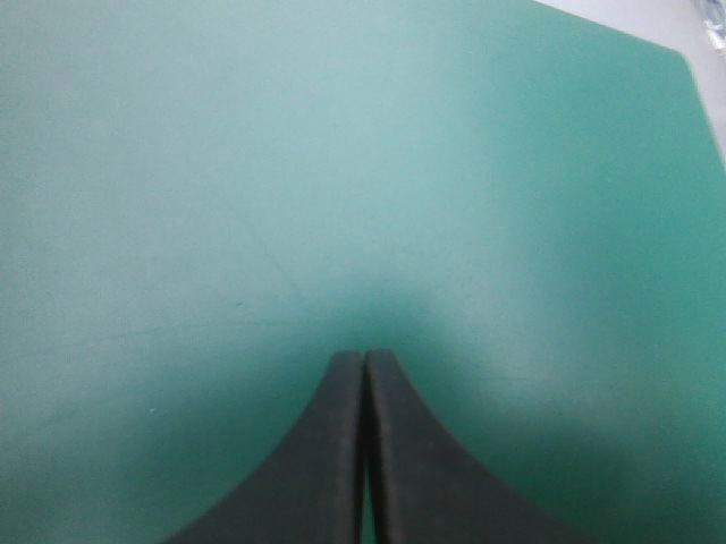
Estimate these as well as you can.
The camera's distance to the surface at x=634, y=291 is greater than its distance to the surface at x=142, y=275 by 27.8 cm.
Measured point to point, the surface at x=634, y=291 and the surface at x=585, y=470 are 20.8 cm apart.
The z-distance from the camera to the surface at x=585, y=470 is 44.8 cm.
